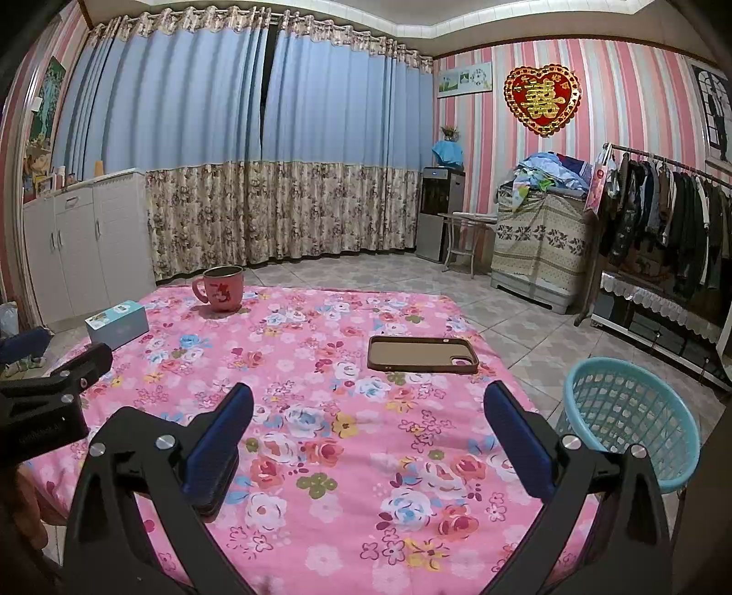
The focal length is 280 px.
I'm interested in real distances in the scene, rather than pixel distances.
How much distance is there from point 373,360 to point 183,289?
0.497 metres

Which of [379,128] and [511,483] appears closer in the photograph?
[511,483]

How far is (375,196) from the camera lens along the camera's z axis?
111.65 inches

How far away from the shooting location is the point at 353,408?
268 mm

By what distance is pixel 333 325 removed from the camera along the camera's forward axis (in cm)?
45.2

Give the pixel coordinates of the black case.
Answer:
(215, 485)

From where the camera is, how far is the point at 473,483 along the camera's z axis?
189mm

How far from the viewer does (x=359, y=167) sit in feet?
8.631

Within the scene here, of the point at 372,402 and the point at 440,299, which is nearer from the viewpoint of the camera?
the point at 372,402

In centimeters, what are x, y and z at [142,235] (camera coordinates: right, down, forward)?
(-147.9, -42.7, 138.6)

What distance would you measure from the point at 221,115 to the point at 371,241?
200.7 centimetres

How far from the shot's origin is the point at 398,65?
2.361 meters

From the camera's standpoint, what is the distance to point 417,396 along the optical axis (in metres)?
0.296

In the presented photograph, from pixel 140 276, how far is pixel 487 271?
2.933 m

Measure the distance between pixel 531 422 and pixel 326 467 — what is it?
0.183 m

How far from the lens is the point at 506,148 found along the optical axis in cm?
225.4

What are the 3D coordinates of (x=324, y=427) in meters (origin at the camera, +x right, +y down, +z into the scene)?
(-0.041, 0.119, 0.243)

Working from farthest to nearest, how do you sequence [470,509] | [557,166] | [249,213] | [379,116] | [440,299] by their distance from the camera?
[379,116] > [249,213] > [557,166] > [440,299] > [470,509]
